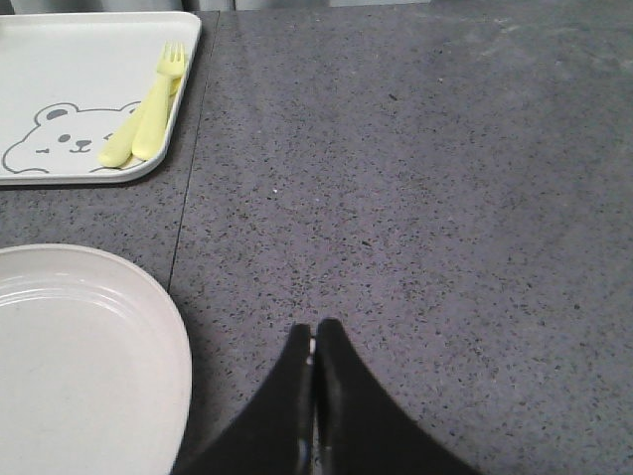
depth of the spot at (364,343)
271 mm
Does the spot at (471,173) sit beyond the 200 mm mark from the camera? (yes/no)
yes
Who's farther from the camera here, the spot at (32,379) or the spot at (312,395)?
the spot at (32,379)
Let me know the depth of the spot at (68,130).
403 mm
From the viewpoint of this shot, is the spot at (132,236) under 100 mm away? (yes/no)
no
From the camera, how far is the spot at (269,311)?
286 mm
